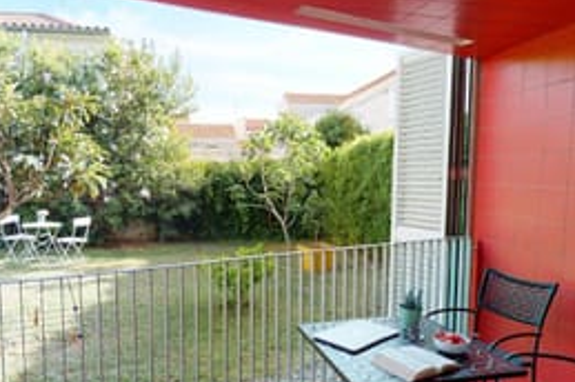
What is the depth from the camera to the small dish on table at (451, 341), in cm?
202.5
